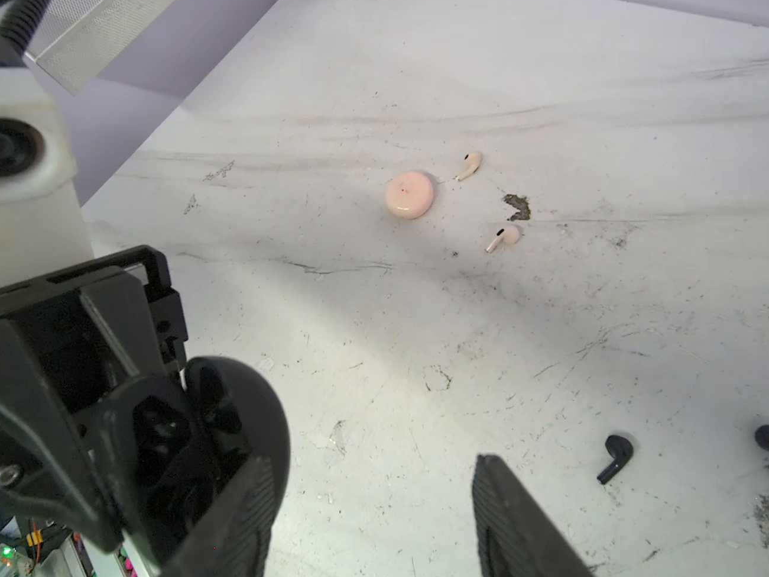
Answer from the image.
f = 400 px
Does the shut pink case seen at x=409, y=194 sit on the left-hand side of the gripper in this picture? No
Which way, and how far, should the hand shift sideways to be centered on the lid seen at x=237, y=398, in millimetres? Left by 36 millimetres
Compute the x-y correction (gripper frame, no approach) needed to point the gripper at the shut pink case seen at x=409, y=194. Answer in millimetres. Right by 39 millimetres; down by 41 millimetres
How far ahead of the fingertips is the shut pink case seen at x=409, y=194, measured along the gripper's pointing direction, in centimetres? 31.7 centimetres
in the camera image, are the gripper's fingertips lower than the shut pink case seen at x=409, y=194 Yes
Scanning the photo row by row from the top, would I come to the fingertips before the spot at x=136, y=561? Yes
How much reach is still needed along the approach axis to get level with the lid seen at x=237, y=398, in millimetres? 16 millimetres
